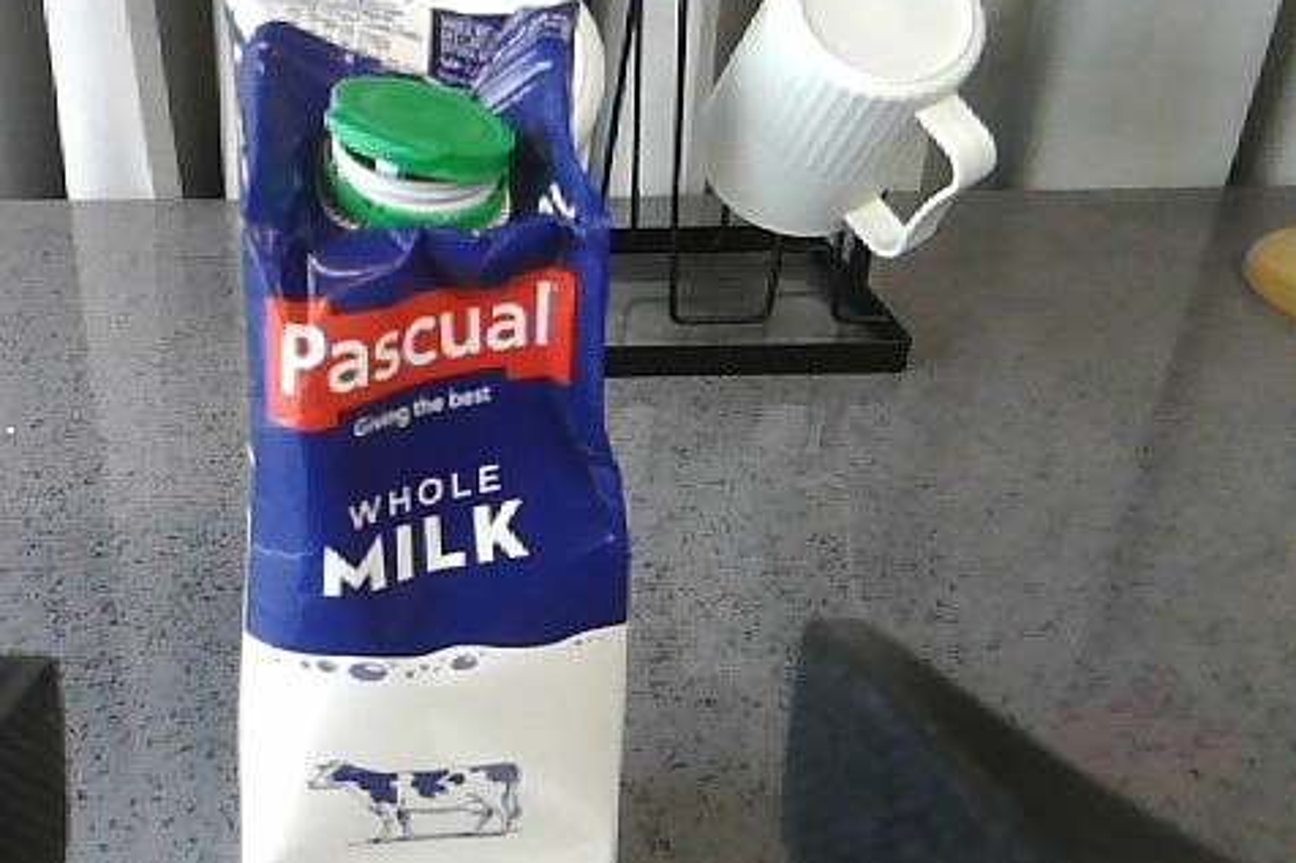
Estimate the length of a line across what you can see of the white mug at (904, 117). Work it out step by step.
True size ~ 9.9 cm
Edge pixels: (746, 29), (991, 166)
Size in the image = sqrt((991 - 746)**2 + (166 - 29)**2) = 281 px
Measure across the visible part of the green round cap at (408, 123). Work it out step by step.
True size ~ 2.8 cm
Edge pixels: (333, 101), (508, 153)
Size in the image = sqrt((508 - 333)**2 + (153 - 101)**2) = 183 px
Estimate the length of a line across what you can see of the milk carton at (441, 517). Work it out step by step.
True size ~ 6.3 cm
Edge pixels: (252, 519), (622, 516)
Size in the image = sqrt((622 - 252)**2 + (519 - 516)**2) = 370 px
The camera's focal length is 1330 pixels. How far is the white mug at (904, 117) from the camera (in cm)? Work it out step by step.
Depth = focal length * true size / size in the image = 1330 * 9.9 / 281 = 46.9 cm
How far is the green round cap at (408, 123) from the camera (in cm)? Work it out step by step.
Depth = focal length * true size / size in the image = 1330 * 2.8 / 183 = 20.3 cm
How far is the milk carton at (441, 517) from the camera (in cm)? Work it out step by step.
Depth = focal length * true size / size in the image = 1330 * 6.3 / 370 = 22.6 cm
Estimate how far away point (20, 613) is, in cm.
40.7
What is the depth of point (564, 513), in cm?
22.7
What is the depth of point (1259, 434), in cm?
51.6
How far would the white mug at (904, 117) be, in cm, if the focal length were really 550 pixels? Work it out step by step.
Depth = focal length * true size / size in the image = 550 * 9.9 / 281 = 19.4 cm
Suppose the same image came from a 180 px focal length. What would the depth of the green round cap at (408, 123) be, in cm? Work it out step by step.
Depth = focal length * true size / size in the image = 180 * 2.8 / 183 = 2.8 cm
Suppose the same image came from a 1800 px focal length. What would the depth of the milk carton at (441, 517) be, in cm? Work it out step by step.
Depth = focal length * true size / size in the image = 1800 * 6.3 / 370 = 30.6 cm
